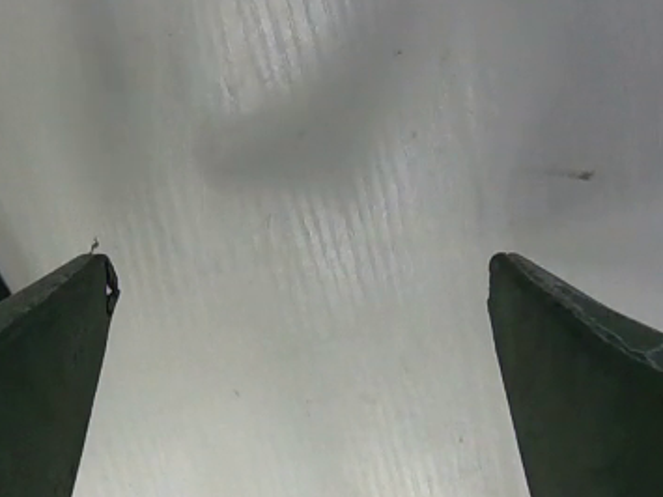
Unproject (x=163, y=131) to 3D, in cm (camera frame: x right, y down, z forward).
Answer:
(-4.0, -2.8, 17.0)

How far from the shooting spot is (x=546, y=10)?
5.32 inches

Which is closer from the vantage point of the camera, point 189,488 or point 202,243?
point 202,243

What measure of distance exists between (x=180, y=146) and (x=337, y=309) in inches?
2.13

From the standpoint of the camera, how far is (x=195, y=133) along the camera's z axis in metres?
0.167

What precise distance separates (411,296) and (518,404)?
42 mm

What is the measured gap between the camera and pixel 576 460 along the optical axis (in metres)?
0.107

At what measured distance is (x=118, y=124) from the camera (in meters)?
0.172

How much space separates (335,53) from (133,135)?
0.055 metres

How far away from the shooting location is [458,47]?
14.3 centimetres

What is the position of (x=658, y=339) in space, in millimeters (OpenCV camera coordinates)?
(44, 12, 101)

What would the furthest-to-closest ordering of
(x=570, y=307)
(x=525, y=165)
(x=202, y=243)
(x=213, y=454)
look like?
1. (x=213, y=454)
2. (x=202, y=243)
3. (x=525, y=165)
4. (x=570, y=307)

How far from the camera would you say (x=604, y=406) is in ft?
0.317

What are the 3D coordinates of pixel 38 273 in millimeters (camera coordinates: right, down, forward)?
(-81, 7, 201)

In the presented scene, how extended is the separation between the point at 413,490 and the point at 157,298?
0.084 meters

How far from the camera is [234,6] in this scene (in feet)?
0.496

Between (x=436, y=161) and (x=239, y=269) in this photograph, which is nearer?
(x=436, y=161)

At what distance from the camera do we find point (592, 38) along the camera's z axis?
0.135m

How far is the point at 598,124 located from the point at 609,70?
0.035 feet

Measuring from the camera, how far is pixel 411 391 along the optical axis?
7.20 inches

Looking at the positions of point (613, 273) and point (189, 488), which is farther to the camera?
point (189, 488)

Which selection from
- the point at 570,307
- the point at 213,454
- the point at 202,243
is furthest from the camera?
the point at 213,454

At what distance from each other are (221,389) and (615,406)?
127mm
